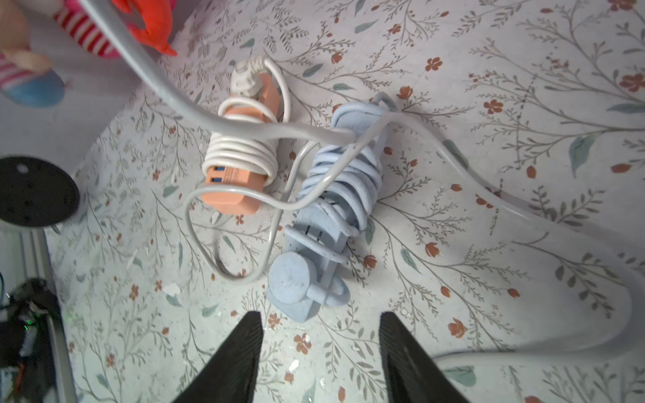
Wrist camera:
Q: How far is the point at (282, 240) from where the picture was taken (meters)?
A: 0.247 metres
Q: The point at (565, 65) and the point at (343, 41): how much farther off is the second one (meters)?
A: 0.101 metres
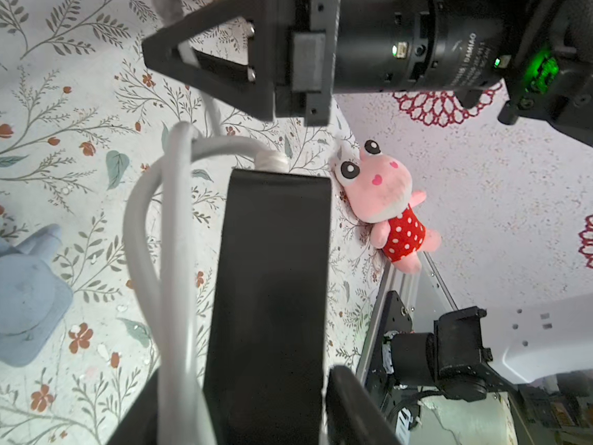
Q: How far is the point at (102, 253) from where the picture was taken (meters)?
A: 0.240 metres
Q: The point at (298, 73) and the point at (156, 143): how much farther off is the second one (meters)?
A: 0.124 metres
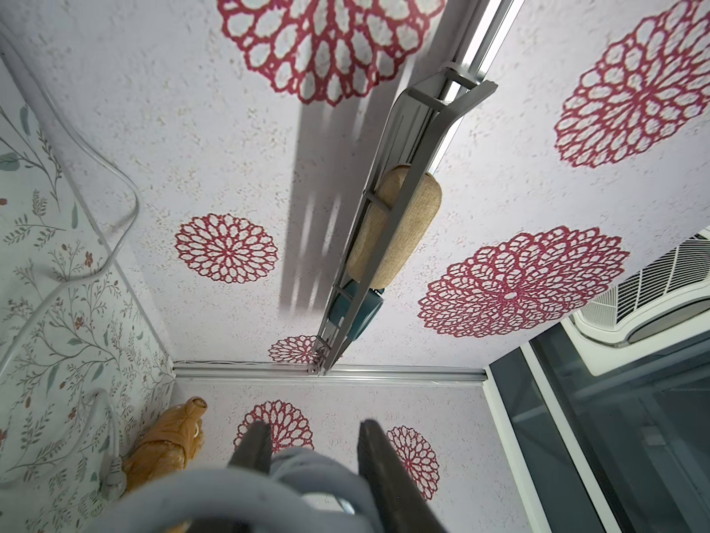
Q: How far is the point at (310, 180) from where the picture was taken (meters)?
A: 0.401 metres
